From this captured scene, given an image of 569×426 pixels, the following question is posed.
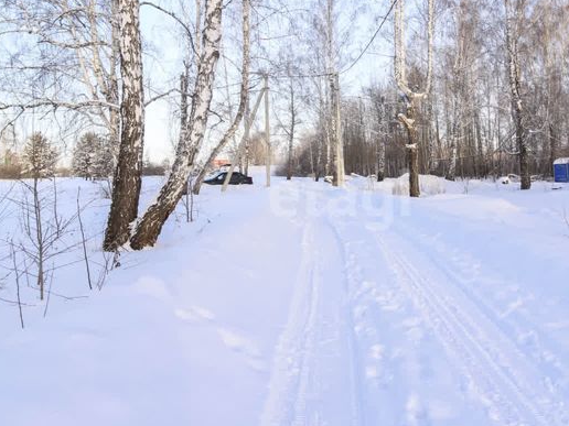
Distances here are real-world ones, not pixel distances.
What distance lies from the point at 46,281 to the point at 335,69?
1732 cm

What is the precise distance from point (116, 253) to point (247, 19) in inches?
378

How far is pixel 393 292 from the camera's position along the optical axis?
472cm

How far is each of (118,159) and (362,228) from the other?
5.35 m

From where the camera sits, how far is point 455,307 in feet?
13.4

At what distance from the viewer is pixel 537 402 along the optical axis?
2427 mm

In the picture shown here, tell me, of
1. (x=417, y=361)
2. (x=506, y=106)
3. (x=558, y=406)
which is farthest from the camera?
(x=506, y=106)

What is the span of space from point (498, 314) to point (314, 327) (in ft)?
5.88

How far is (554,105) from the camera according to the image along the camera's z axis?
21.5 m

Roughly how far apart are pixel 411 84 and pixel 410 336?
20250 millimetres

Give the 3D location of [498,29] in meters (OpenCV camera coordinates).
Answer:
(8.04, -6.89, 14.36)

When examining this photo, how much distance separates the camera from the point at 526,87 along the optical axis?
61.2ft

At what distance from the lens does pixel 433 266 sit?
567 centimetres

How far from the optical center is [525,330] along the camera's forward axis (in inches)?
135

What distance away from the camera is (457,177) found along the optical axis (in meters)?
23.3

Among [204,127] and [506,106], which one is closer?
[204,127]

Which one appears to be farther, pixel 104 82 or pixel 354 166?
pixel 354 166

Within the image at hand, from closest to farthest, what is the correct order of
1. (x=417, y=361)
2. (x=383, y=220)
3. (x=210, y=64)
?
(x=417, y=361) < (x=210, y=64) < (x=383, y=220)

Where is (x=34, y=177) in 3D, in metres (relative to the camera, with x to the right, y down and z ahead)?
(-2.32, -0.35, 4.33)

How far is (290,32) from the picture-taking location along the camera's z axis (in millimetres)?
10035

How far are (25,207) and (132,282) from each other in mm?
1418

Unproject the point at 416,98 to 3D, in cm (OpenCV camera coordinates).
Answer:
(451, -388, 1345)

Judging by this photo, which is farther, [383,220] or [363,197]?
[363,197]
